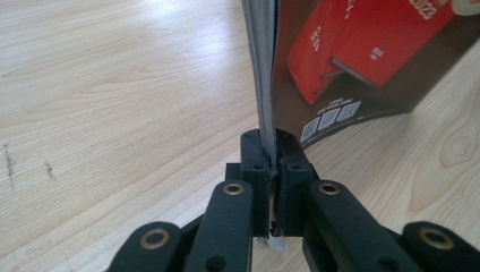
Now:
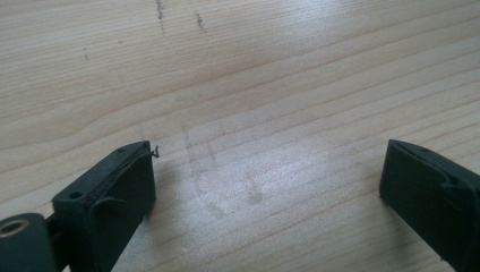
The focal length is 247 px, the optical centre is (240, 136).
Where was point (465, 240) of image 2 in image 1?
on the gripper
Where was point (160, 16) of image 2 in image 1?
[10, 173]
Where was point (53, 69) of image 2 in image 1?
out of view
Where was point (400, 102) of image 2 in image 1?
hidden
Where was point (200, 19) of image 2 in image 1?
[50, 168]
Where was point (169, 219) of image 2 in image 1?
out of view
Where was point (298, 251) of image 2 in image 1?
out of view
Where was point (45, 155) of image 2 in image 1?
out of view
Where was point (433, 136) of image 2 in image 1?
hidden
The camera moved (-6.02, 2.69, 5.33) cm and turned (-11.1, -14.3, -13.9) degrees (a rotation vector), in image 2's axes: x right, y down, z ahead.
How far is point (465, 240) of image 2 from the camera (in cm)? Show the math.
Match in image 1: it moves with the camera, so can't triangulate
Depth ≈ 5.8 cm
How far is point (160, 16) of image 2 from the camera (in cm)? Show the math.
Match in image 1: (10, 173)
Lens distortion: small
Without the rotation = (10, 173) rotated by (11.1, 14.3, 13.9) degrees = (107, 82)
Disparity in y = 82 - 16 = 66 px
Pixels from centre = 82 - 136 = -54 px
Depth = (focal length · move down - pixels from centre · move ahead) / disparity = (247 · 2.69 - (-54) · 5.33) / 66 = (664.43 - (-287.82)) / 66 = 952.25 / 66 = 14.4 cm
